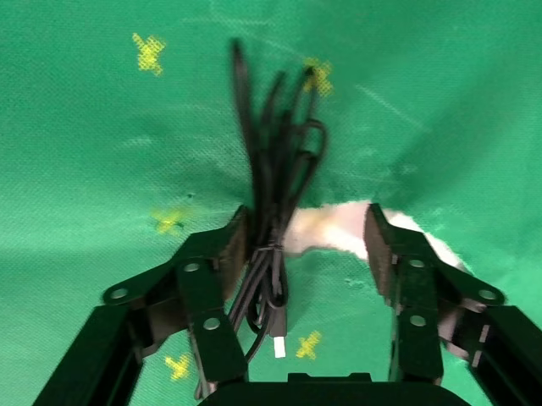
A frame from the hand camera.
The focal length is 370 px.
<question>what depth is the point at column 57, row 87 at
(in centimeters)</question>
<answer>15.3 centimeters</answer>
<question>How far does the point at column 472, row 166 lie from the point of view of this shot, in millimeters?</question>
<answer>162 millimeters</answer>
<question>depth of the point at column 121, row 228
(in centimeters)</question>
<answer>16.7 centimeters</answer>
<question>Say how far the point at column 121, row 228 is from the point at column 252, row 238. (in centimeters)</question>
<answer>6.0 centimeters</answer>
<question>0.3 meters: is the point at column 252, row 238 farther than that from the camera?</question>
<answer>no</answer>
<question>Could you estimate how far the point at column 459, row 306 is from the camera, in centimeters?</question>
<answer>10.7 centimeters</answer>
